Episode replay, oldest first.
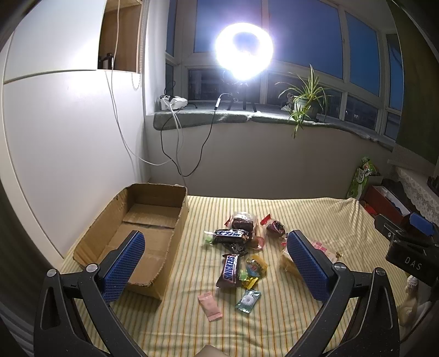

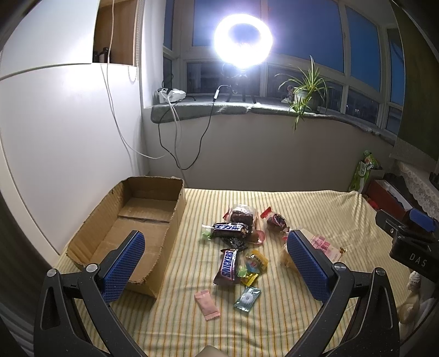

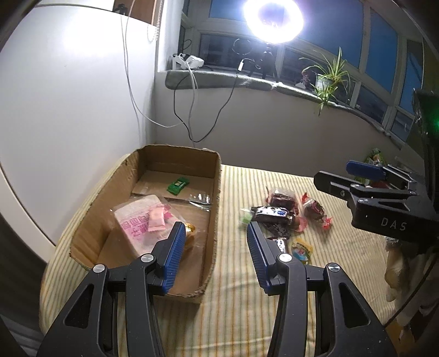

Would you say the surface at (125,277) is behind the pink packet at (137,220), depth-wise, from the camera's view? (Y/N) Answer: N
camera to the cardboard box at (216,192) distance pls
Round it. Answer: about 25 cm
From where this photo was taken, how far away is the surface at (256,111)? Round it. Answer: about 63 cm
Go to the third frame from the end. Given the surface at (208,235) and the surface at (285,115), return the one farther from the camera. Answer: the surface at (285,115)
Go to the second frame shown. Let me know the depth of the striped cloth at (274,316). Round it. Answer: about 18 cm
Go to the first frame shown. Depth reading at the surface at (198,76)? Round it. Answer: about 124 cm
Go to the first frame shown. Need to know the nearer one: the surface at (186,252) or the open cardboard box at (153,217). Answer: the surface at (186,252)
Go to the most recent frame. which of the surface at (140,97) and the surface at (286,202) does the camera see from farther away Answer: the surface at (140,97)
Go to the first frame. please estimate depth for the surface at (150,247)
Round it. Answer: about 31 cm
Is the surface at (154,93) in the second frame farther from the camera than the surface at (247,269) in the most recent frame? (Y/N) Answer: Y
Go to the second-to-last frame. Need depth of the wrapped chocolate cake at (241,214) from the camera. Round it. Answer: about 34 cm
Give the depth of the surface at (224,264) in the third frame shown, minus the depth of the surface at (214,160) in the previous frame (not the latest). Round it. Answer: -55 cm
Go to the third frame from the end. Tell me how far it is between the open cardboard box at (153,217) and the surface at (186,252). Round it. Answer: about 13 cm
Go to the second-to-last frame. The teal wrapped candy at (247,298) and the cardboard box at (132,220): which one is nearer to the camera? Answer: the teal wrapped candy
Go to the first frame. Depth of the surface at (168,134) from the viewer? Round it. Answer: about 72 cm
